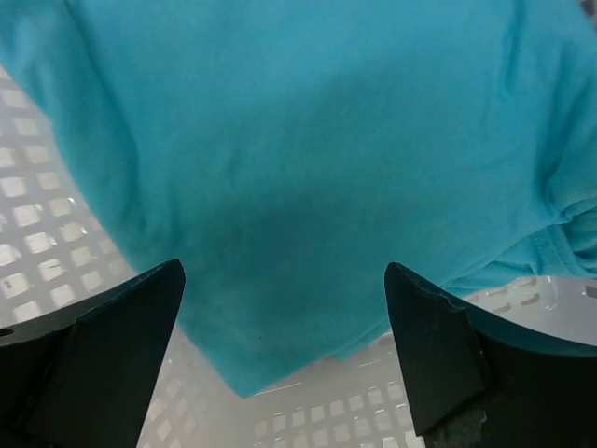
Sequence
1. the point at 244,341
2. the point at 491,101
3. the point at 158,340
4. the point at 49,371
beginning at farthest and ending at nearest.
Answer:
1. the point at 244,341
2. the point at 491,101
3. the point at 158,340
4. the point at 49,371

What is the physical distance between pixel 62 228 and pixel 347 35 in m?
0.14

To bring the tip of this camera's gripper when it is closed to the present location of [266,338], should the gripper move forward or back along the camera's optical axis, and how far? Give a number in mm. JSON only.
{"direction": "forward", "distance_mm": 30}

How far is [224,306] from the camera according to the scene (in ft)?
0.57

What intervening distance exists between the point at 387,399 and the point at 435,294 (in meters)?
0.10

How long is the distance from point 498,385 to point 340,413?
13.5 cm

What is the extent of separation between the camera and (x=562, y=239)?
0.16 m

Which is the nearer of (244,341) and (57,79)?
(57,79)

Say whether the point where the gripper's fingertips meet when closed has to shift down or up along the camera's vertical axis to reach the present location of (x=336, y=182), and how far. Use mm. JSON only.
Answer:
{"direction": "up", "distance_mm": 37}

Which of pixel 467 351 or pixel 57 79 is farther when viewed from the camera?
pixel 57 79

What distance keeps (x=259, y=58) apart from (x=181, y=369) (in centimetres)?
15.1

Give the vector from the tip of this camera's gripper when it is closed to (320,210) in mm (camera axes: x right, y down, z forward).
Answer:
(16, -25, 15)

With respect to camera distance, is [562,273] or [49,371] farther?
[562,273]

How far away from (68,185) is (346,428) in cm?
16.7

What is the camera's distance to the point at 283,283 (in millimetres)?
171

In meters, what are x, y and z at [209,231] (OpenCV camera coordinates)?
(-0.040, 0.001, 0.164)

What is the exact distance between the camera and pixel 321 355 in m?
0.18

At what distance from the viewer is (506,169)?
159 millimetres

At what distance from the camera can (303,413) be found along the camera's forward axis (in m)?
0.19

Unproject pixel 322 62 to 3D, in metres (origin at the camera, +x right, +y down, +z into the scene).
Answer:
(0.010, -0.070, 0.152)

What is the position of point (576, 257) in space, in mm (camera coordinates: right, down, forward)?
(127, 13, 165)

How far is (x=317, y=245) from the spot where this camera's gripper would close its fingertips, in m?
0.03

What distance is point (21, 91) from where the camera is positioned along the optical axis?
0.442 feet

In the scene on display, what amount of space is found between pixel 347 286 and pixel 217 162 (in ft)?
0.27

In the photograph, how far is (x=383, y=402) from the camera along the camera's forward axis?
0.18m

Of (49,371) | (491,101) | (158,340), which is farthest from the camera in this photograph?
(491,101)

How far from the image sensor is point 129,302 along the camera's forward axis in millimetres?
102
